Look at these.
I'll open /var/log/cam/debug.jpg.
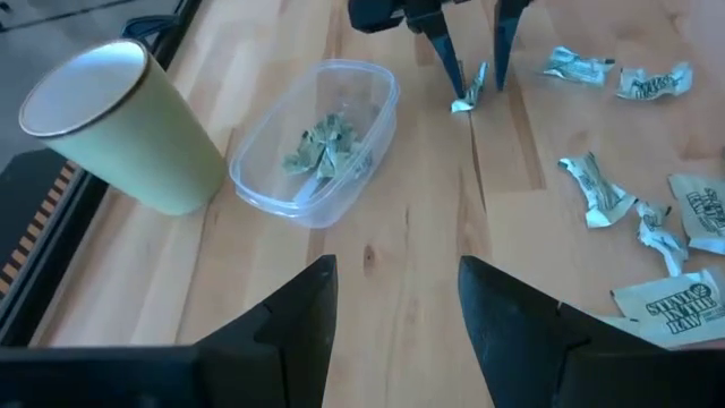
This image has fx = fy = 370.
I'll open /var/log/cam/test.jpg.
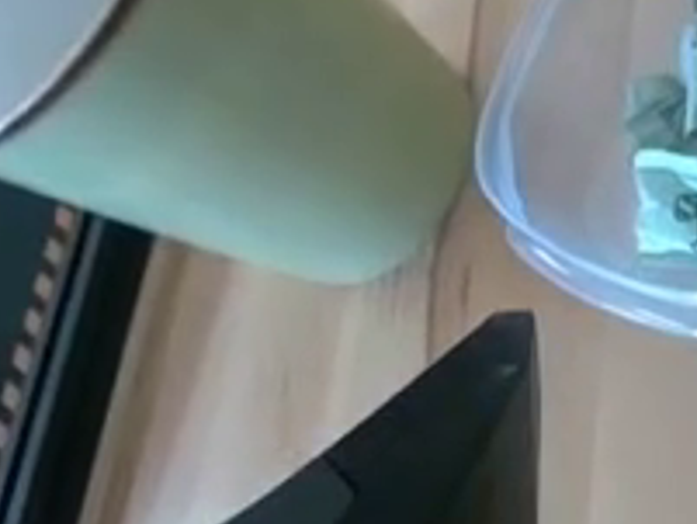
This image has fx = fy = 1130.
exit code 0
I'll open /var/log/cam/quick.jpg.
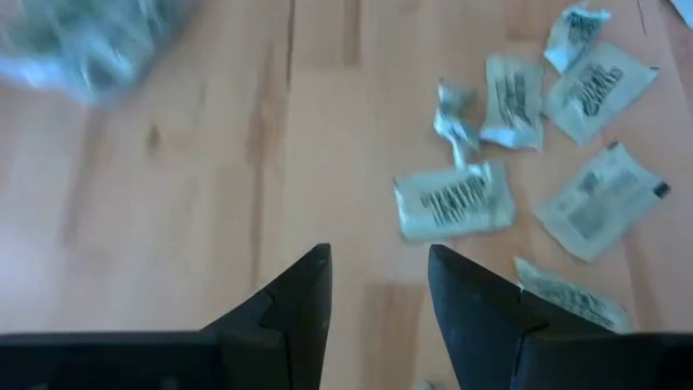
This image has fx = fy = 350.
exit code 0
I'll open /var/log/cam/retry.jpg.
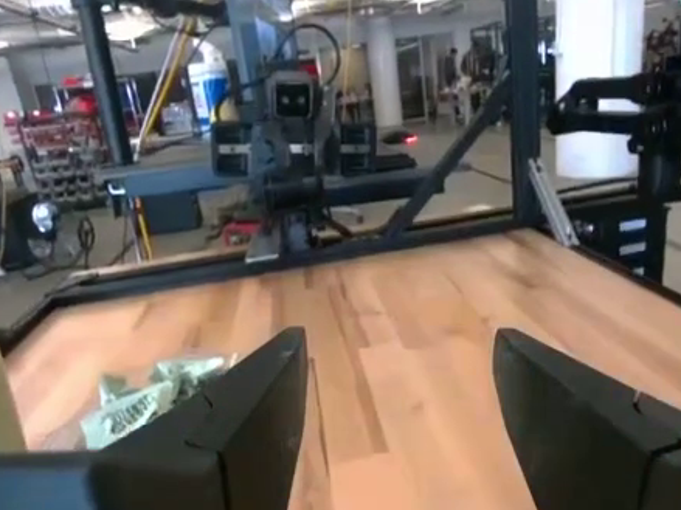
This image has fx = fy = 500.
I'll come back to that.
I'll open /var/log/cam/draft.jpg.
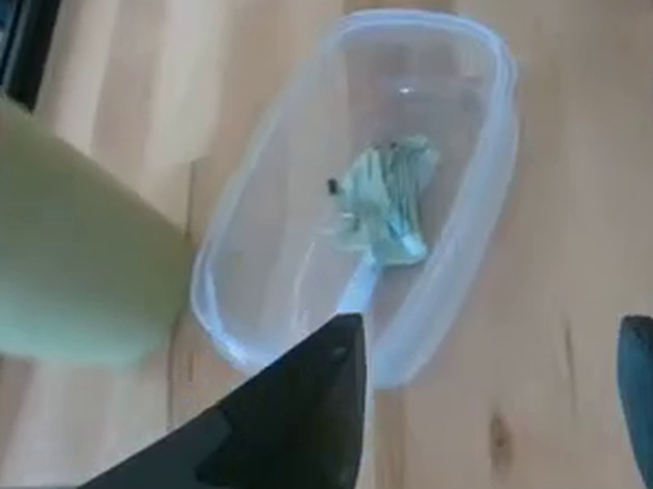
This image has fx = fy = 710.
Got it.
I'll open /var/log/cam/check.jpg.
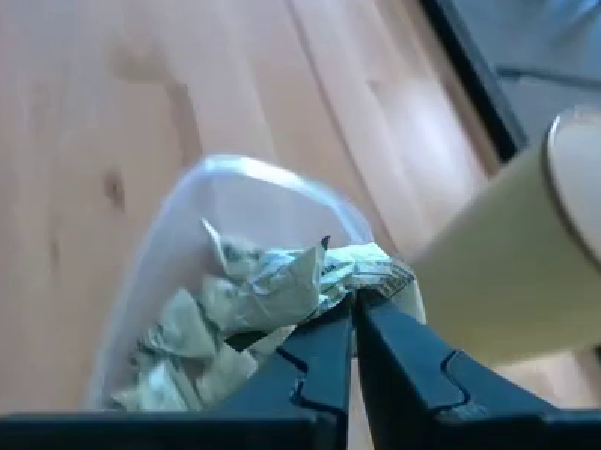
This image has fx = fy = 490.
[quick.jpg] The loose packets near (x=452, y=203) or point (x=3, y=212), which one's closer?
The loose packets near (x=452, y=203) is the nearer one.

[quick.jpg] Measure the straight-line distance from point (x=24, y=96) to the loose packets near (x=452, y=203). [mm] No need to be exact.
Around 282 mm.

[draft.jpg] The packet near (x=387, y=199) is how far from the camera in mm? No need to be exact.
Looks like 277 mm.

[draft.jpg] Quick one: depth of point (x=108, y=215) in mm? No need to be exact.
It's 295 mm away.

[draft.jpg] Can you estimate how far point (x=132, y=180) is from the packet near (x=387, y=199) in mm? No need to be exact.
My estimate is 165 mm.

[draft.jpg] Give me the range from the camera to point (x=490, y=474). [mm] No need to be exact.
The depth is 236 mm.

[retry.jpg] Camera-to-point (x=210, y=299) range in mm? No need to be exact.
That's 507 mm.

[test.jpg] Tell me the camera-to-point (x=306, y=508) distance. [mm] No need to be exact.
Estimated at 71 mm.

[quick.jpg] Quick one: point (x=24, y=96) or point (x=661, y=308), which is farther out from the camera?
The farther one is point (x=24, y=96).

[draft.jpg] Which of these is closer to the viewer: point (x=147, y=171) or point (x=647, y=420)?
Point (x=647, y=420), by the look of it.

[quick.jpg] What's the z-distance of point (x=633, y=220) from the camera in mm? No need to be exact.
Close to 172 mm.

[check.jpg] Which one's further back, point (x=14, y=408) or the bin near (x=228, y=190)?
The bin near (x=228, y=190) lies farther out.

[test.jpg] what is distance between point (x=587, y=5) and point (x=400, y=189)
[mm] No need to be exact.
Somewhere around 72 mm.

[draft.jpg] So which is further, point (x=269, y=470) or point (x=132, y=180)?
Farther: point (x=132, y=180)

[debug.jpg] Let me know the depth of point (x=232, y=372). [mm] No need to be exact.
I'd say 41 mm.

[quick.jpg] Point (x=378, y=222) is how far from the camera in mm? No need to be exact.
It's 185 mm away.

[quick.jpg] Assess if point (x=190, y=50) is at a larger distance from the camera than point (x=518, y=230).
yes

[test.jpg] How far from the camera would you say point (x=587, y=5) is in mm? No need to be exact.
258 mm from the camera.

